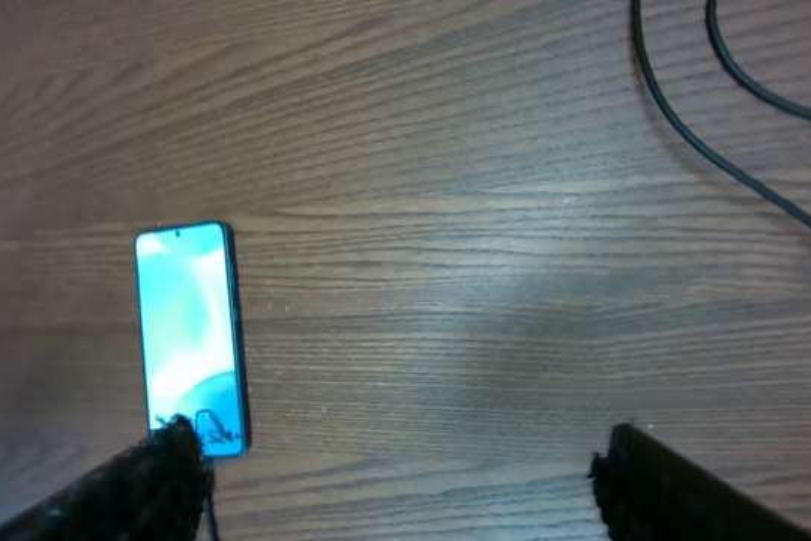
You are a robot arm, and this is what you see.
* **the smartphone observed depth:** 329 millimetres
